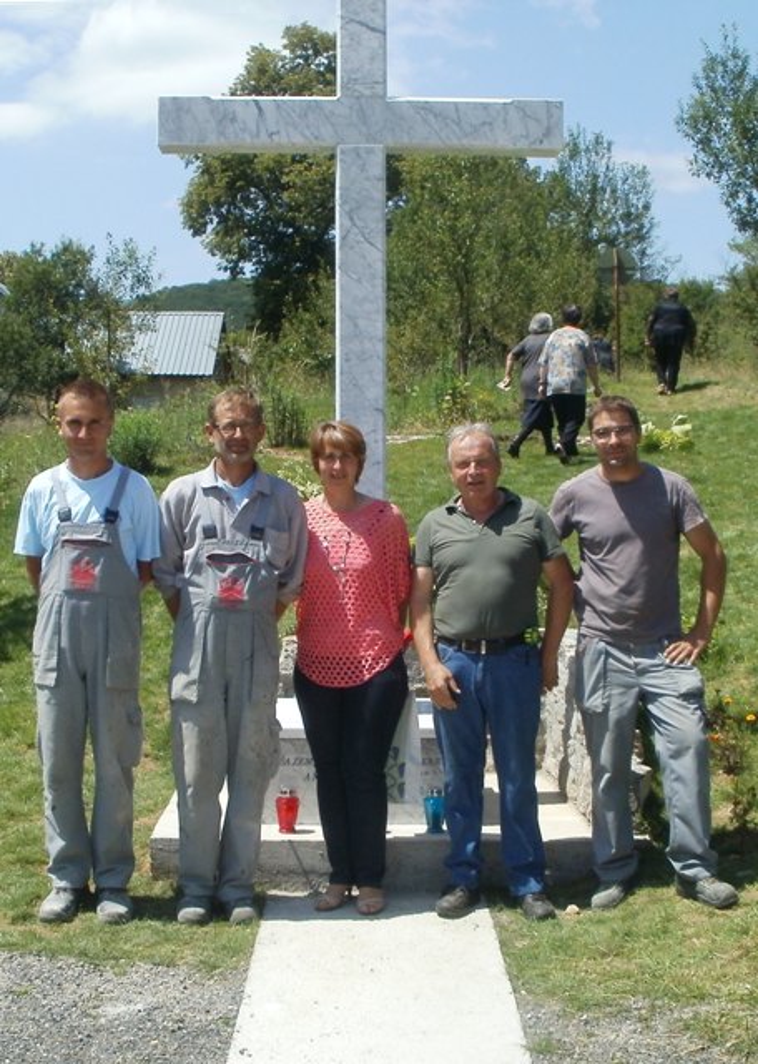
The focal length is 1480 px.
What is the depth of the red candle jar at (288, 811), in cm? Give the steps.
Opposite edges: (287, 788), (287, 834)
Physical span ~ 17.3 cm
Apparent span = 834 - 788 = 46 px
Depth = focal length * physical span / apparent span = 1480 * 17.3 / 46 = 556.6 cm
